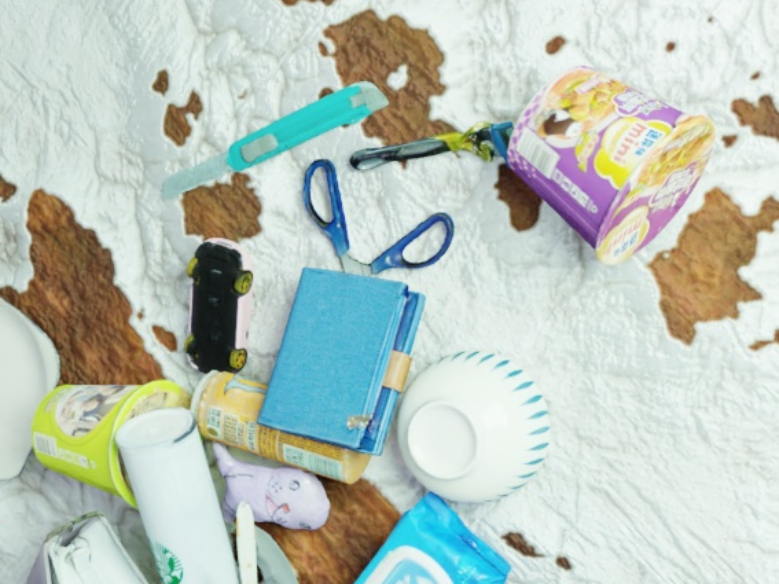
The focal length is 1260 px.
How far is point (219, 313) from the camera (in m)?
1.03
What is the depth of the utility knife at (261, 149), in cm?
101.2
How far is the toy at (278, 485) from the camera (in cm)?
105.4
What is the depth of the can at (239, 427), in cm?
102.2
